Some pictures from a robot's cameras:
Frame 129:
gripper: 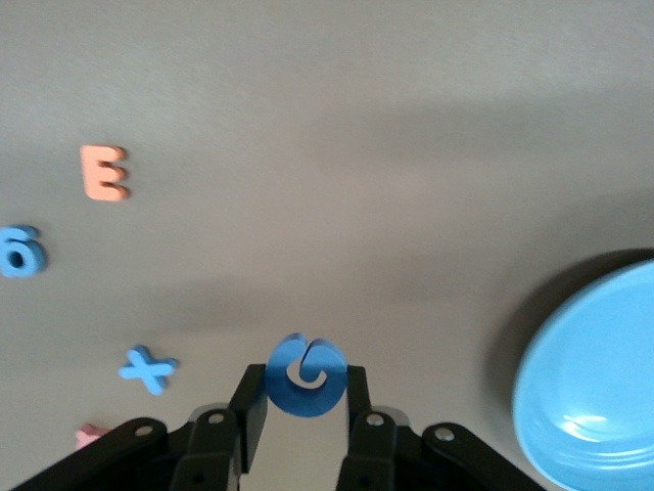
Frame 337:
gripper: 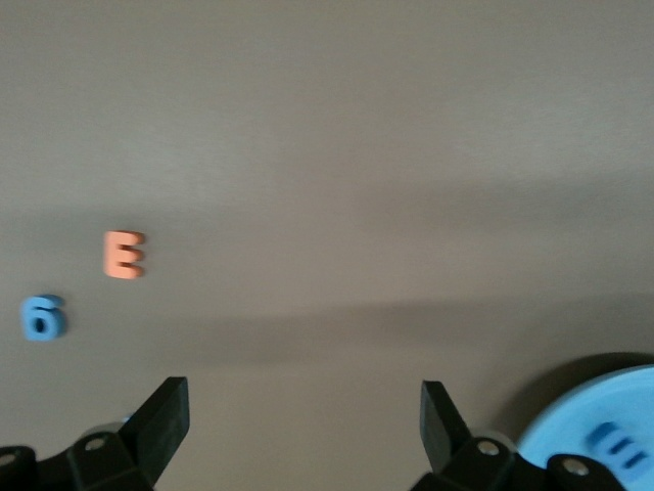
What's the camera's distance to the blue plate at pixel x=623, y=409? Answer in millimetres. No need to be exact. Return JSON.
{"answer_mm": 260}
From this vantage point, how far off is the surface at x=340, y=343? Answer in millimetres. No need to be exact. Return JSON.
{"answer_mm": 271}
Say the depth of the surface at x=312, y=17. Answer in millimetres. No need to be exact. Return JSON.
{"answer_mm": 240}
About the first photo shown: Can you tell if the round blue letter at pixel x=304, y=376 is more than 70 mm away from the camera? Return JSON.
{"answer": true}
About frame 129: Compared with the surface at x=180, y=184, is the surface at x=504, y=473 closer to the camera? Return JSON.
{"answer": true}
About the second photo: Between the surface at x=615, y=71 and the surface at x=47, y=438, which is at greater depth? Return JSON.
{"answer": "surface at x=47, y=438"}
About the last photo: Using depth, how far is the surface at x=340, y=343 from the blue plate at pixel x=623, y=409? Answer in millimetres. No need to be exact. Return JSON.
{"answer_mm": 193}
